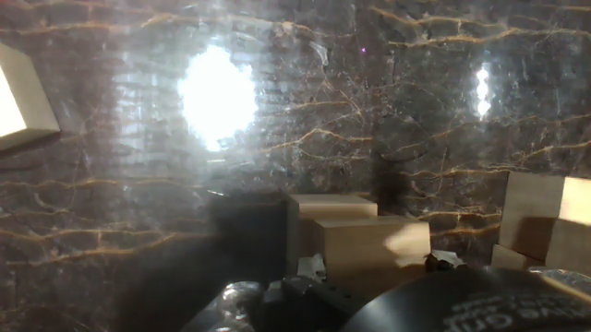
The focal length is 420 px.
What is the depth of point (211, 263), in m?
0.28
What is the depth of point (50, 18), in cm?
26.0
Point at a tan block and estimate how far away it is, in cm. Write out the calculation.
Position in the image: (374, 249)
Endpoints: (324, 259), (426, 254)
Size in the image = √((426 − 324)² + (259 − 254)²) = 102 px
Physical size ≈ 4.6 cm
Depth = focal length × physical size ÷ size in the image = 420 × 4.6 ÷ 102 = 18.9 cm
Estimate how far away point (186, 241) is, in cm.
28.1
